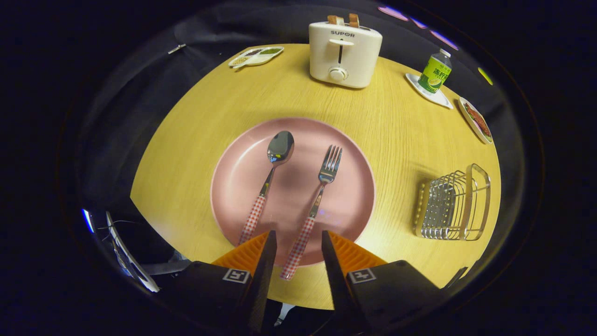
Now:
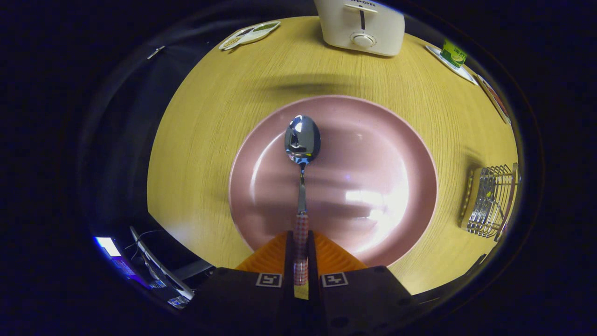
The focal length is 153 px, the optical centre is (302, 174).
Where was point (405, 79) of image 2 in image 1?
[370, 109]
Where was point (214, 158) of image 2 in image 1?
[203, 160]
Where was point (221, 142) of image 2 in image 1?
[211, 147]
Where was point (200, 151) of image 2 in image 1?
[193, 153]
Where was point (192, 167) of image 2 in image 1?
[183, 164]
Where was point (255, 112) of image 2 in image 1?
[242, 128]
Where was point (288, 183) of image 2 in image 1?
[255, 184]
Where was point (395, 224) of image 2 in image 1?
[341, 226]
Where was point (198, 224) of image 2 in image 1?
[176, 214]
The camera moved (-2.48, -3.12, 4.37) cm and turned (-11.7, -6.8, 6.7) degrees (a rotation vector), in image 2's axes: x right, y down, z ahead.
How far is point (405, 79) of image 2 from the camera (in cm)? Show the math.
In image 1: (370, 109)
Lens distortion: too large to triangulate
Depth by eye ≈ 14.2 cm
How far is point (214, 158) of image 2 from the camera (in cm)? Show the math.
In image 1: (203, 160)
Lens distortion: too large to triangulate
Depth by eye ≈ 19.4 cm
